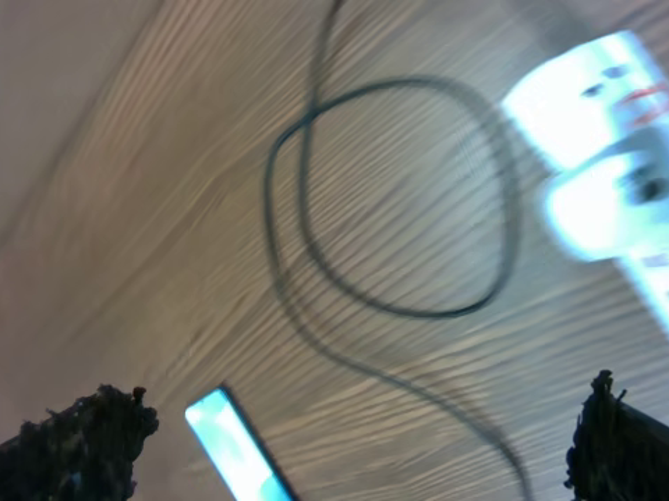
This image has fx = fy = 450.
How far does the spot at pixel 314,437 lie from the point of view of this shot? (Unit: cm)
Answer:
42.4 cm
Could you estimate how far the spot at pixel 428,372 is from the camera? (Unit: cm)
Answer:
35.1 cm
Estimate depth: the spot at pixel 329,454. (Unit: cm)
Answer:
41.9 cm
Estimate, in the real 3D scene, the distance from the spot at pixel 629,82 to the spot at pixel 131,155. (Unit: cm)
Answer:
43.0 cm
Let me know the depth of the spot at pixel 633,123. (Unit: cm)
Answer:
23.0 cm
